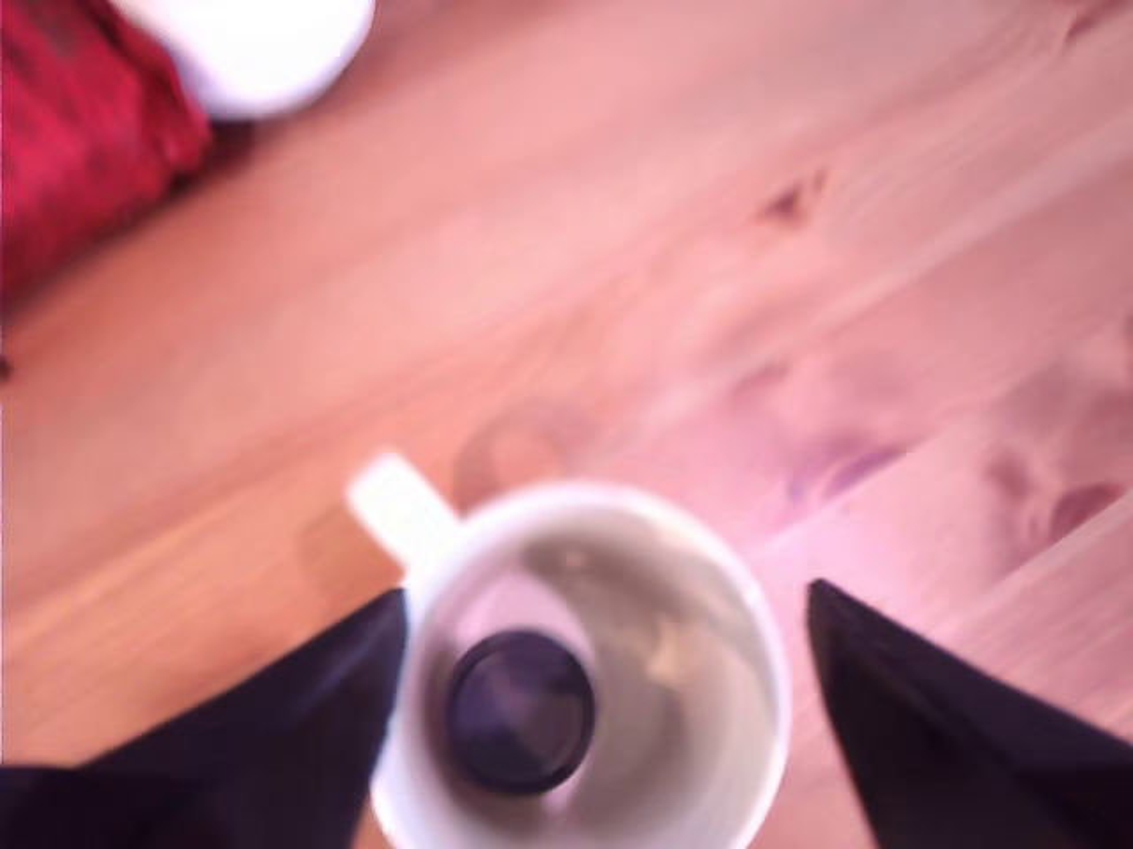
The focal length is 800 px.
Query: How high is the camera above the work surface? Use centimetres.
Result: Roughly 23.8 centimetres
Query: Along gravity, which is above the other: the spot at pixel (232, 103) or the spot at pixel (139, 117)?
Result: The spot at pixel (139, 117)
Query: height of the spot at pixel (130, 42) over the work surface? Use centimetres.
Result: Roughly 3.9 centimetres
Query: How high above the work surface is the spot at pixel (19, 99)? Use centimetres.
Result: Roughly 4.5 centimetres
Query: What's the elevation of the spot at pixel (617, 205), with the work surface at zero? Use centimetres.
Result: Roughly 0.0 centimetres
